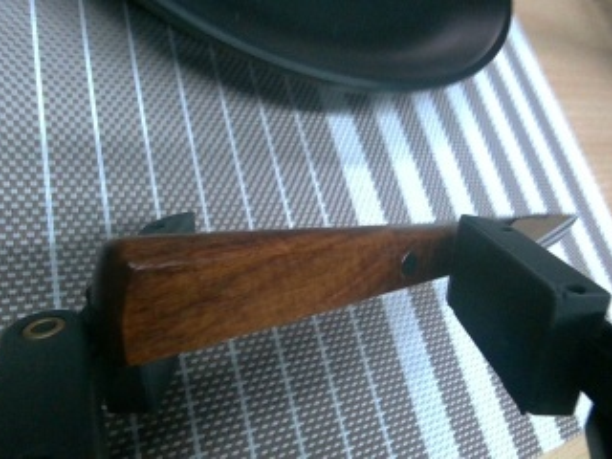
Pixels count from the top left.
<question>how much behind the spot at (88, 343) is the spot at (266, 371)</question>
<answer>roughly 0.046 metres</answer>
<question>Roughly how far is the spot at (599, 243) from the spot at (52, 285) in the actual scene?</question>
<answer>roughly 0.220 metres</answer>
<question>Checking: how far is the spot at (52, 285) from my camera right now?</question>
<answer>roughly 0.093 metres</answer>
